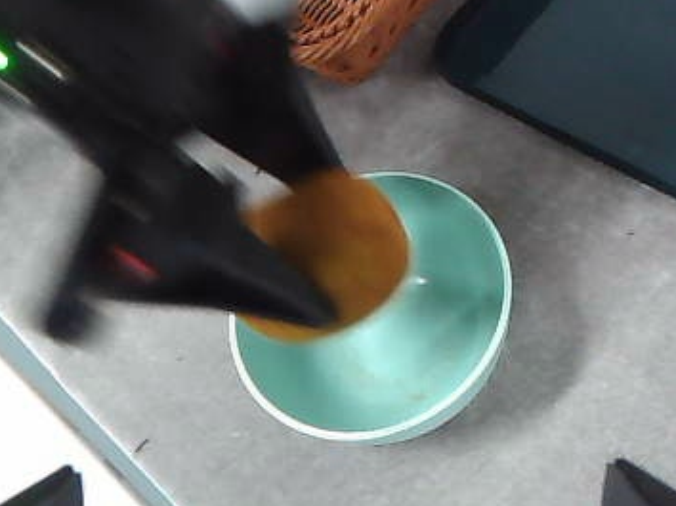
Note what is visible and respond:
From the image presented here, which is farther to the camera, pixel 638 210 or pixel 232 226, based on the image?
pixel 638 210

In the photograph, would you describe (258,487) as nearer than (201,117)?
No

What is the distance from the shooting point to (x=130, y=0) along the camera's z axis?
0.213m

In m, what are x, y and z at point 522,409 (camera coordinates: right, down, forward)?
(0.078, 0.067, 0.363)

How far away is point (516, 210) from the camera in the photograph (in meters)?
0.409

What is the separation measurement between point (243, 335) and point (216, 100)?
131 millimetres

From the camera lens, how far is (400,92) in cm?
46.4

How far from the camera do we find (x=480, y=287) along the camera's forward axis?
37.7cm

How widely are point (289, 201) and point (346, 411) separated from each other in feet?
0.418

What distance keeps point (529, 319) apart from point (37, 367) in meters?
0.259

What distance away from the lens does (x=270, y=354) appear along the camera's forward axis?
1.242 feet

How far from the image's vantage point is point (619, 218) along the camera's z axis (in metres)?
0.390

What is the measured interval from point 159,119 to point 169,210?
24 mm

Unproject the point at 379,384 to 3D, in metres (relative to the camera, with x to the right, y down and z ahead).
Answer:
(0.018, 0.059, 0.385)

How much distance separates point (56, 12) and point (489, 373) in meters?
0.218

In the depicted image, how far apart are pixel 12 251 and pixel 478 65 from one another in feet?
0.922

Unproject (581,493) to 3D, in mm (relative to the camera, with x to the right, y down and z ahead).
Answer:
(97, 96, 339)

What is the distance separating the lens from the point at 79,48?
20.6 centimetres

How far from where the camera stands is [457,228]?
37.3 cm

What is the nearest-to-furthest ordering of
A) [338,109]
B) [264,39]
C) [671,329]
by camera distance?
[264,39], [671,329], [338,109]

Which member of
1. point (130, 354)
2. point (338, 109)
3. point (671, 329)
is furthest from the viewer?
point (338, 109)

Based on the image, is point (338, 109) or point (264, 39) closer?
point (264, 39)

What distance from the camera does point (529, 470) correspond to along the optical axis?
350 millimetres
